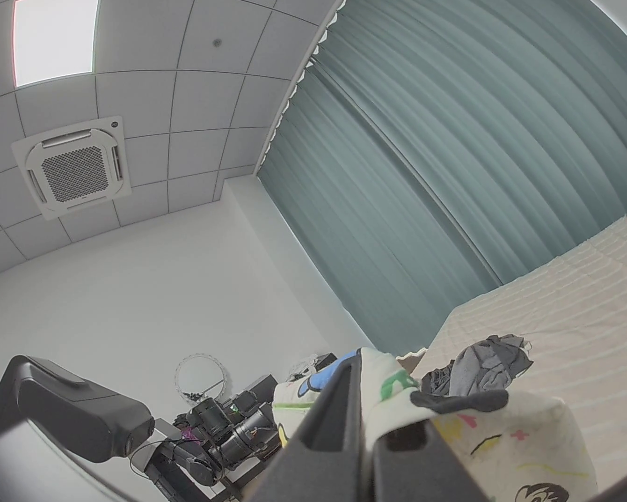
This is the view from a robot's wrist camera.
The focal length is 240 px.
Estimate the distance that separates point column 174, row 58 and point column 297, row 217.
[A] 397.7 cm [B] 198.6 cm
B
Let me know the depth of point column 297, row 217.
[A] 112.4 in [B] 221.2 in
A
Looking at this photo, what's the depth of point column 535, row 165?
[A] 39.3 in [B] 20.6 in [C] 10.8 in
A
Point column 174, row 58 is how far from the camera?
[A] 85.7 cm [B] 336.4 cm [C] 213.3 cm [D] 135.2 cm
D
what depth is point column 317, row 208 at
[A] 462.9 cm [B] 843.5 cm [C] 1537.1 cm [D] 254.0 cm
D
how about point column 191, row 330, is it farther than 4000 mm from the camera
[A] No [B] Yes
A
